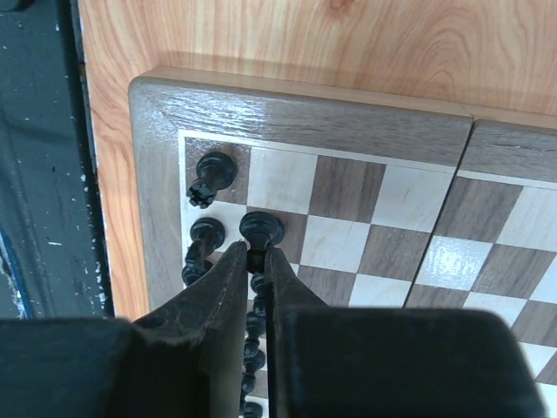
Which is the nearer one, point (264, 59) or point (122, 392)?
point (122, 392)

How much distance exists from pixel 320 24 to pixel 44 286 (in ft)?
0.827

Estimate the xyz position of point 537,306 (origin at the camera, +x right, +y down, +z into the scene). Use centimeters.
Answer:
(13.3, 5.0, 19.3)

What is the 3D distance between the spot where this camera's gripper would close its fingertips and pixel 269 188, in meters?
0.037

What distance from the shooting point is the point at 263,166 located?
16.9 centimetres

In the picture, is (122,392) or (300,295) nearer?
(122,392)

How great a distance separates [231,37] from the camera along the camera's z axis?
165mm

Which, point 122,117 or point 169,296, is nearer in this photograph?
point 122,117

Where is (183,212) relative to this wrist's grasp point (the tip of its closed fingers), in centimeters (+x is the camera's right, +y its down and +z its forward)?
(-3.9, -1.6, 3.7)

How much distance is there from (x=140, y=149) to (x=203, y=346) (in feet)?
0.425

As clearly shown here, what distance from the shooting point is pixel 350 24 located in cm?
15.8

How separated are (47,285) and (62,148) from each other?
0.115m

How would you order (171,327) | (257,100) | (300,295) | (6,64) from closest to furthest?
(171,327) < (300,295) < (257,100) < (6,64)

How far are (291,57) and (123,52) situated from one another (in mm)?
79

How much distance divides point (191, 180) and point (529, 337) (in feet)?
0.650

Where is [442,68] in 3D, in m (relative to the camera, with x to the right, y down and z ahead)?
(0.072, -0.061, 0.163)

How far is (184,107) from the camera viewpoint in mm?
159

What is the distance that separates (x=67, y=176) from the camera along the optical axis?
0.697 feet

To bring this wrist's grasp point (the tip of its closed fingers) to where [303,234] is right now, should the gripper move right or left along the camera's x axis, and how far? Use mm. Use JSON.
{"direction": "right", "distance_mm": 21}

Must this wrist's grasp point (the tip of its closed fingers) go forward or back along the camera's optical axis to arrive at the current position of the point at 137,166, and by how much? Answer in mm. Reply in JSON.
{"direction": "forward", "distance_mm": 27}

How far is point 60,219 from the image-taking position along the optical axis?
22.9 centimetres

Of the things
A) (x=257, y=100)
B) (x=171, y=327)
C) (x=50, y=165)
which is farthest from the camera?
(x=50, y=165)

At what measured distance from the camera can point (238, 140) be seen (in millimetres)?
163

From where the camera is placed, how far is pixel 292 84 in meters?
0.165

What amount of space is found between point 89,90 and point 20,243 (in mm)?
126

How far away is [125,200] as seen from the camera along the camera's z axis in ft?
0.711

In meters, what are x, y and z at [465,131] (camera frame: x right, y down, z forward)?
(0.075, -0.031, 0.151)
